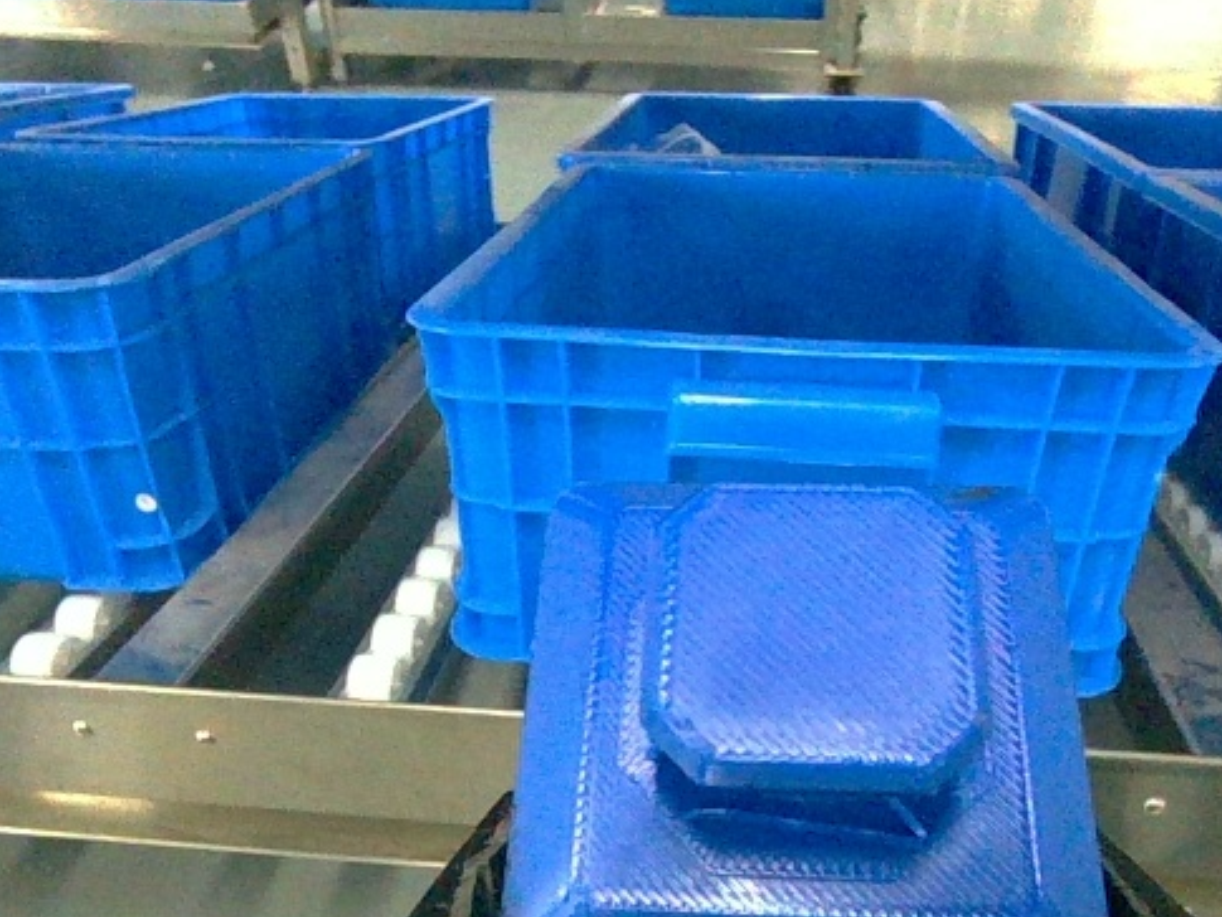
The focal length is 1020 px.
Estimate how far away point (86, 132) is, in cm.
90.0
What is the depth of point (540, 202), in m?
0.623
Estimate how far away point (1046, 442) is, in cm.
40.8
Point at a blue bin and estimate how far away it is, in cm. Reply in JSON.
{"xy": [991, 321], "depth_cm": 71.5}
